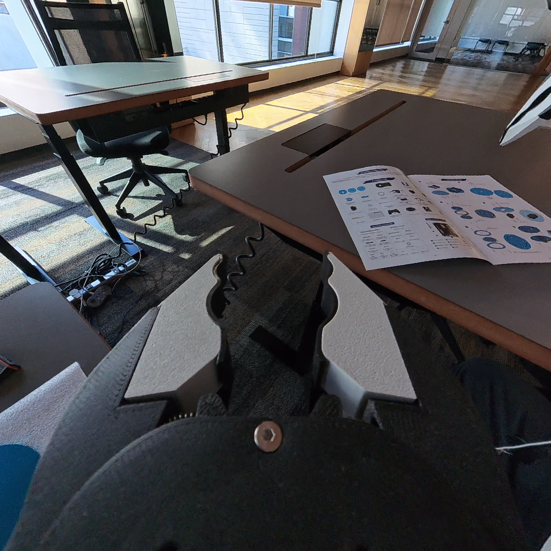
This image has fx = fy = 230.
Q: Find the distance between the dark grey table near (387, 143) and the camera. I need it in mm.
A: Around 668 millimeters.
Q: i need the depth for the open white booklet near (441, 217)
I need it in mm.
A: The open white booklet near (441, 217) sits about 400 millimeters away.
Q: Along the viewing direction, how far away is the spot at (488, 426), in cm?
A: Estimated at 42.1 centimeters.
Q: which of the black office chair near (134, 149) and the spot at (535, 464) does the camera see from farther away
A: That would be the black office chair near (134, 149).
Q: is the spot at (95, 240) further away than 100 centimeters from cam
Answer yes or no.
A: Yes
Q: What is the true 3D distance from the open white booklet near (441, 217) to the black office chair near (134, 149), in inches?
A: They're about 65.2 inches apart.
